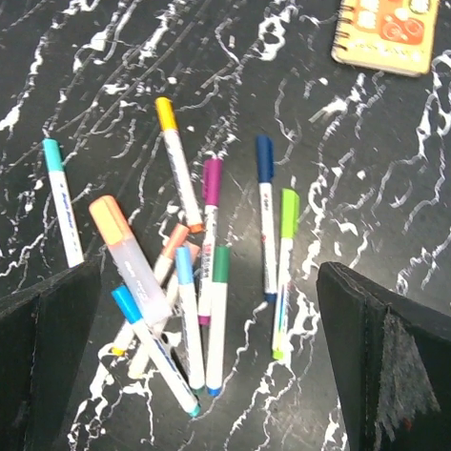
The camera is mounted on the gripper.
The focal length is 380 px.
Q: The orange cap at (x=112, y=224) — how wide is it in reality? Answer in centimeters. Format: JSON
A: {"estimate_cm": 2.2}
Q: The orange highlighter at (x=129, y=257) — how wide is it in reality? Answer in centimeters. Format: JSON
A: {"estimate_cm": 2.2}
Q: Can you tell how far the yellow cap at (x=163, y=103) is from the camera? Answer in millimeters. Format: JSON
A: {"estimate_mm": 329}
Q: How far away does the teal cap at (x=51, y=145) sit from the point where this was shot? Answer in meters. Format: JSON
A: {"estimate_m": 0.331}
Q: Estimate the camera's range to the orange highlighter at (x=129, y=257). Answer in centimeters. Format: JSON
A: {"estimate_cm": 30.4}
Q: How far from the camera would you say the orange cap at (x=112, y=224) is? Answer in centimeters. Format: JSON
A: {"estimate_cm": 30.9}
